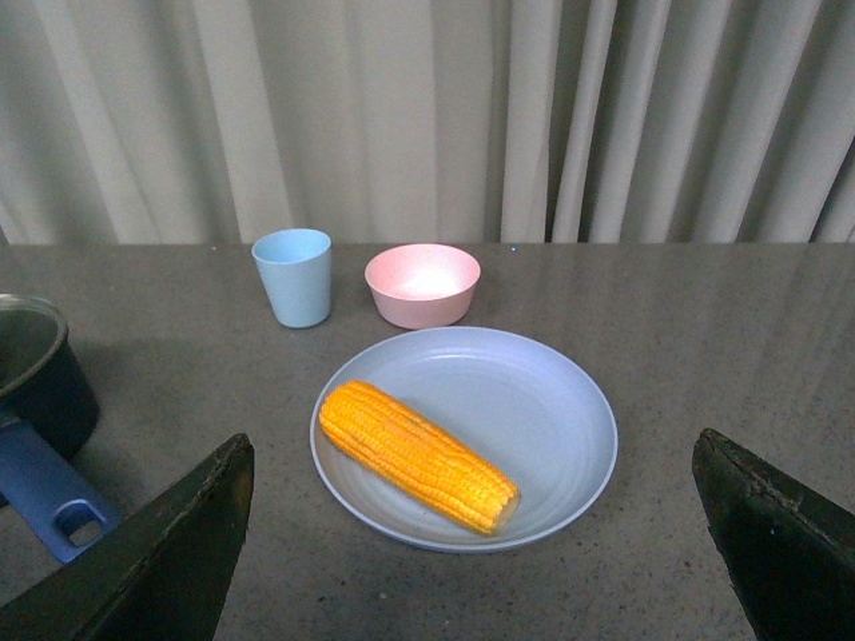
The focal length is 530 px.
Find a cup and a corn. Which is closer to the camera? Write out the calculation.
Cup: pixel (295, 270), depth ≈ 51.0 cm
Corn: pixel (369, 426), depth ≈ 37.5 cm
Compare the depths: 37.5 < 51.0
Closer: corn
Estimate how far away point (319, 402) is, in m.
0.415
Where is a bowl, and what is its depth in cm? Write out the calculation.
Position in the image: (422, 283)
Endpoints: (372, 291), (477, 280)
Span in pixels = √((477 − 372)² + (291 − 280)²) = 106 px
True span ≈ 11.1 cm
Distance = focal length × true span / span in pixels = 530 × 11.1 / 106 = 55.5 cm
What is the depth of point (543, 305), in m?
0.600
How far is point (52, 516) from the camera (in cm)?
26.3
